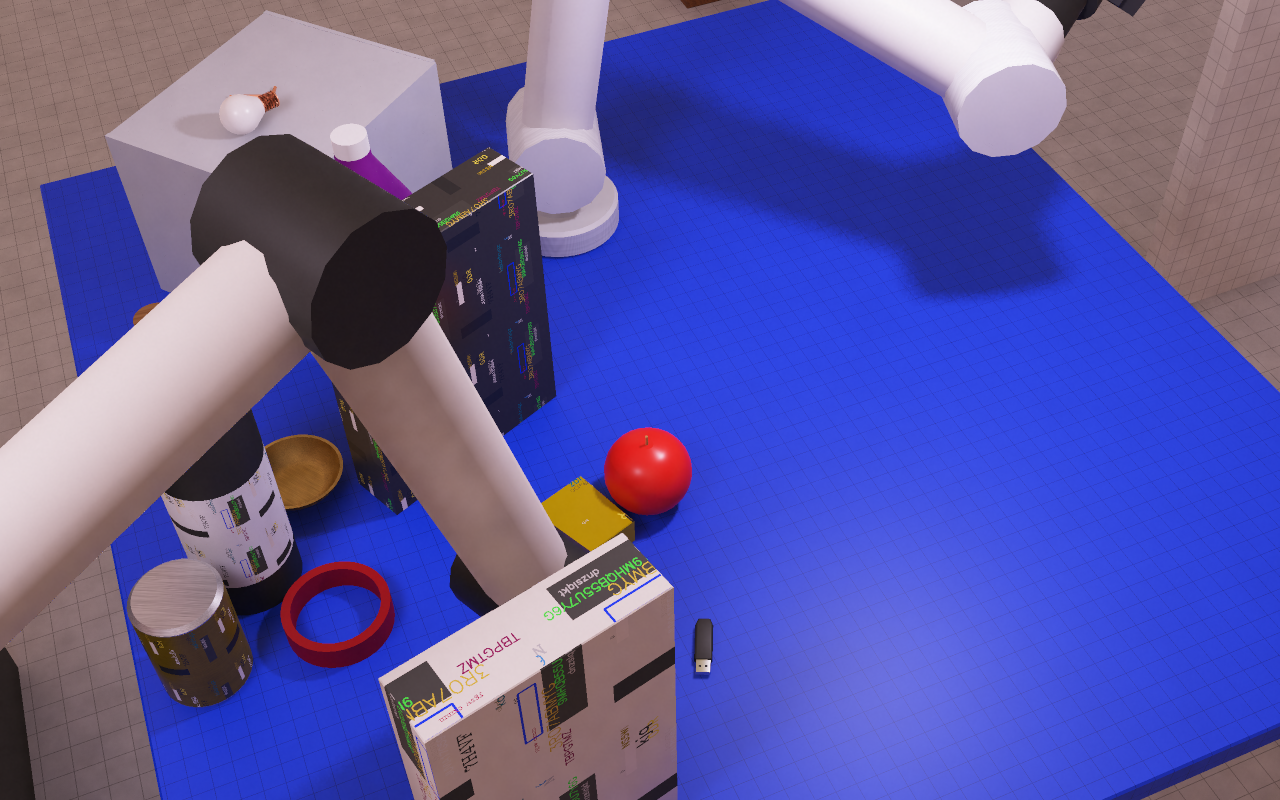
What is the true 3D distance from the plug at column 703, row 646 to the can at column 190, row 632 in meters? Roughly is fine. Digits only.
0.4
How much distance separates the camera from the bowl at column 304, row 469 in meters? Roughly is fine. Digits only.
1.3
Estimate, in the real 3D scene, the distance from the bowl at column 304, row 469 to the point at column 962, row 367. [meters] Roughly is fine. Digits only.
0.6
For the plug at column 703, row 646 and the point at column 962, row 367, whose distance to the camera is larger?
point at column 962, row 367
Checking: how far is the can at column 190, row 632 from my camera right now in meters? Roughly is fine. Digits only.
1.1
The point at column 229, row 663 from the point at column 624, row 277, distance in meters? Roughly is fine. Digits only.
0.6
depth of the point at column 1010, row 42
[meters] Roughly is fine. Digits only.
1.2
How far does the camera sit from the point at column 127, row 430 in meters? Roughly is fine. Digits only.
0.6
